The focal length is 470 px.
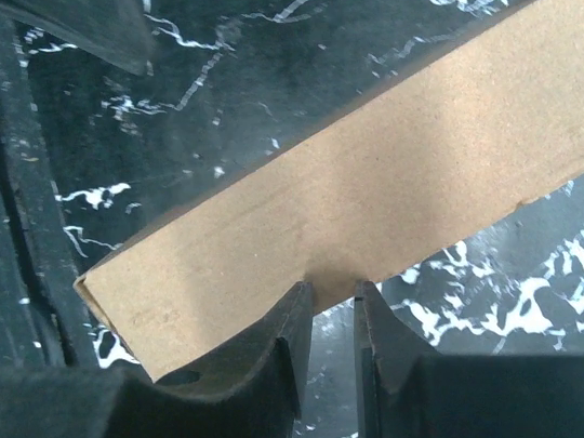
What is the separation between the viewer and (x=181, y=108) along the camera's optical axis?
255mm

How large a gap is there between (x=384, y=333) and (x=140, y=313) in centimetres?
9.6

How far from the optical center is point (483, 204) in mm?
133

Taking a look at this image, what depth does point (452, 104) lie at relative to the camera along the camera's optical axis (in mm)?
128

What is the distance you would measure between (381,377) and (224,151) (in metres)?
0.20

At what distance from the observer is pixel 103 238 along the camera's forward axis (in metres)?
0.28

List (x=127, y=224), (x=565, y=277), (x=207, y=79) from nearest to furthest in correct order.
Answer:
(x=565, y=277) < (x=207, y=79) < (x=127, y=224)

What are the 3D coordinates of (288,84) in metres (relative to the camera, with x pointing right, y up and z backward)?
(-0.001, 0.067, -0.239)

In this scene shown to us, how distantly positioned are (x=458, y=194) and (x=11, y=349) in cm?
28.9

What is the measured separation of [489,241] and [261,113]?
0.13 meters

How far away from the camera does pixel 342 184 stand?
0.14m

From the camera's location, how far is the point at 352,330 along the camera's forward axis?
0.802 ft

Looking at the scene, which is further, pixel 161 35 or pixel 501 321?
pixel 161 35

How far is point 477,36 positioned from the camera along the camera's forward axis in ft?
0.41

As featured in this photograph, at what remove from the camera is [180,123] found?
0.842 feet

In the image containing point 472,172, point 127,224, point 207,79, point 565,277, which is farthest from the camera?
point 127,224

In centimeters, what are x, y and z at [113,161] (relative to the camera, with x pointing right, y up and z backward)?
(-9.5, 3.1, -26.9)

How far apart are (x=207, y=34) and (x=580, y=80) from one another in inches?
7.23

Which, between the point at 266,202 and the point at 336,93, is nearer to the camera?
the point at 266,202

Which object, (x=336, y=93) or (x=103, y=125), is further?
(x=103, y=125)

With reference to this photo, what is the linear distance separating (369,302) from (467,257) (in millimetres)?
128

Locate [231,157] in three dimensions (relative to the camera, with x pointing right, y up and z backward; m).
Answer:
(-0.030, 0.032, -0.251)

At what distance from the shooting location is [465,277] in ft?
0.74
